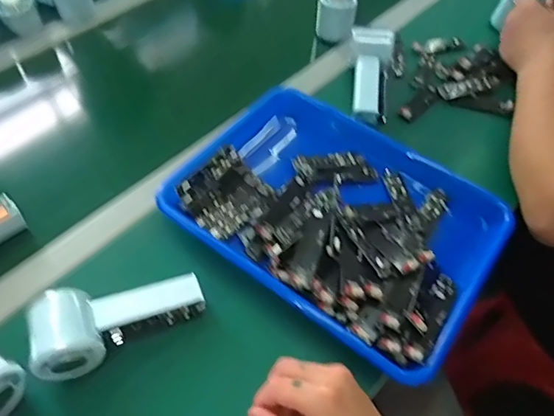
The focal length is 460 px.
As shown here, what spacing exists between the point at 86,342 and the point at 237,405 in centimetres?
14.6

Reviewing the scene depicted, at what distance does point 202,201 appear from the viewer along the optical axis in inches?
20.36

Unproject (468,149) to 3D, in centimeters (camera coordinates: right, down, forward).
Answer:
(26.2, -8.0, 63.5)

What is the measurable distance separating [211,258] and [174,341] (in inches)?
3.42

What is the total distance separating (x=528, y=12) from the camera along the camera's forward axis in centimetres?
62.8

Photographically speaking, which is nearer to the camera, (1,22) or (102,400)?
(102,400)

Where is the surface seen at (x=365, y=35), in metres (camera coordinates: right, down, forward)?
(0.119, -0.234, 0.627)

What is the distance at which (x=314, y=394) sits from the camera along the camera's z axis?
1.142ft

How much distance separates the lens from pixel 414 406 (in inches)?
25.66

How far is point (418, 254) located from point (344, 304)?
9.8cm

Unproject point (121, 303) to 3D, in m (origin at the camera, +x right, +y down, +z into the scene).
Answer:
(-0.143, 0.088, 0.426)

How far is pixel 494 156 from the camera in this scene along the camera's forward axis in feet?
2.06

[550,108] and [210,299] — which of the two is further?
[550,108]

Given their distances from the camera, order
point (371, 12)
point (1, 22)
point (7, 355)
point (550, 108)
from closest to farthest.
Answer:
point (7, 355), point (550, 108), point (1, 22), point (371, 12)

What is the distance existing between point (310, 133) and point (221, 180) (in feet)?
0.46

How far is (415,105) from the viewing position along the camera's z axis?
0.63 m

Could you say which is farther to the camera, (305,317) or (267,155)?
(267,155)

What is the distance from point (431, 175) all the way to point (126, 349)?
37.8cm

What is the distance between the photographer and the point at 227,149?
1.797ft

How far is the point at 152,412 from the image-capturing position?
41.2cm

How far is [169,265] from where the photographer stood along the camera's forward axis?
0.47 metres

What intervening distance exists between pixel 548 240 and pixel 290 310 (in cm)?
29.3

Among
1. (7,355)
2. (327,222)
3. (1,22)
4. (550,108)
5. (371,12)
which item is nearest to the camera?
(7,355)
